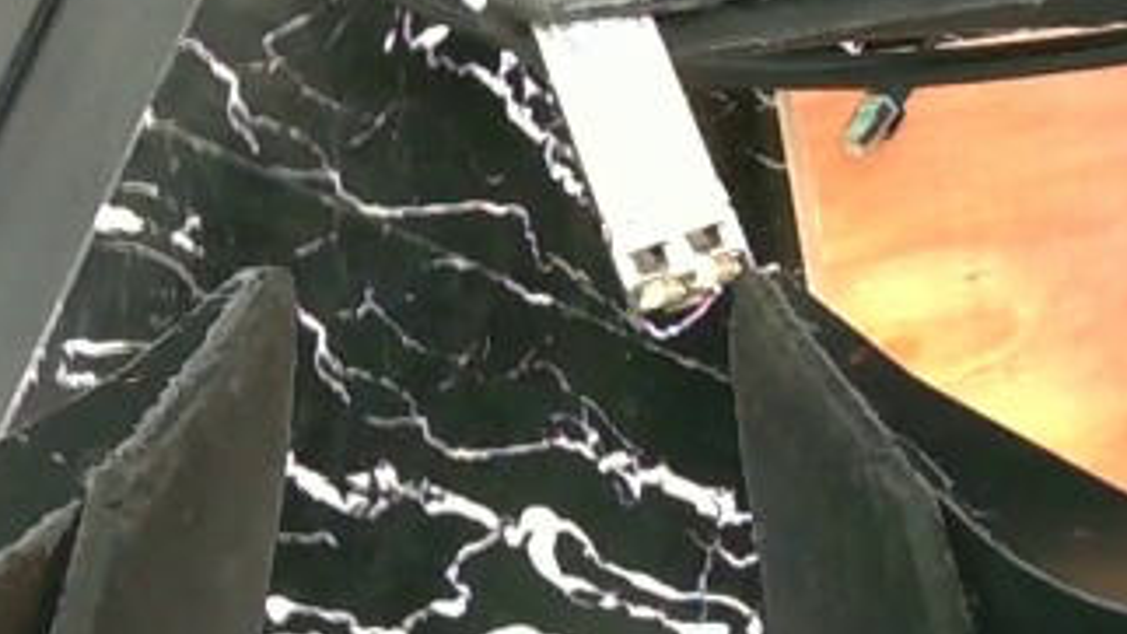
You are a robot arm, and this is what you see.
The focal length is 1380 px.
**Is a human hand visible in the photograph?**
No, a human hand is not visible in the photograph.

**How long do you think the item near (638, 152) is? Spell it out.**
Three centimetres

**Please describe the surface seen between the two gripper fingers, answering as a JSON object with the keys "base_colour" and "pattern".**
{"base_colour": "black", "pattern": "white marble-like veins"}

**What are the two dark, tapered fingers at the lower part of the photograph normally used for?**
They are normally used for grasping and holding objects.

